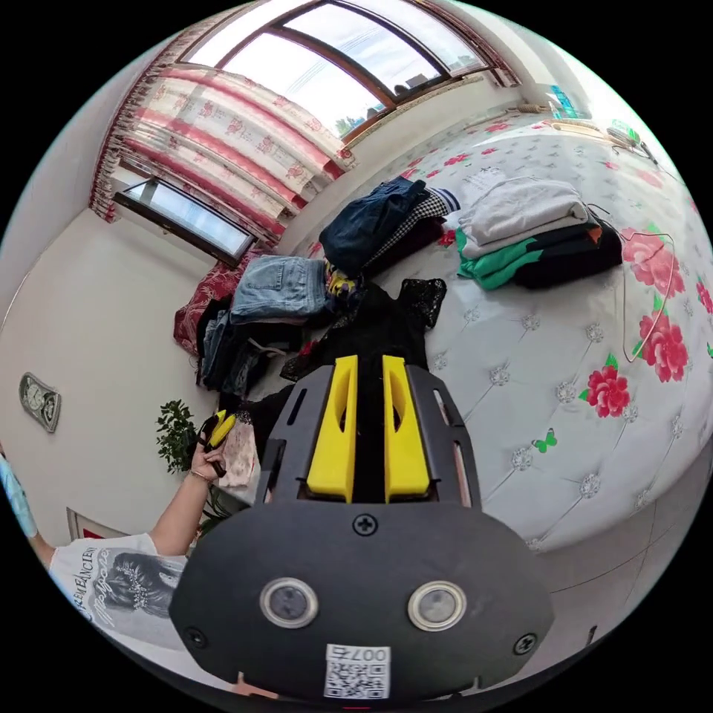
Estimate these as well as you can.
Input: Seen from the camera, which is farther off, the point at (496, 438) or the point at (177, 445)? Reply in plain English.
Output: Comparing the point at (496, 438) with the point at (177, 445), the object at greater depth is the point at (177, 445).
Input: Looking at this photo, is the point at (180, 331) or the point at (402, 460) farther from where the picture was taken? Reply in plain English.
Output: Depth comparison of the point at (180, 331) and the point at (402, 460): the farther is the point at (180, 331).
Input: In this image, is the point at (308, 188) over 3.2 ft away from the camera?
Output: yes
Input: Quick one: the point at (365, 177) nearer the lens than the point at (189, 278)?
Output: yes
Input: How far is the point at (365, 177) located from the point at (496, 438)? (in feet) Reply in plain English.
Output: The direct distance between the point at (365, 177) and the point at (496, 438) works out to 5.9 ft.
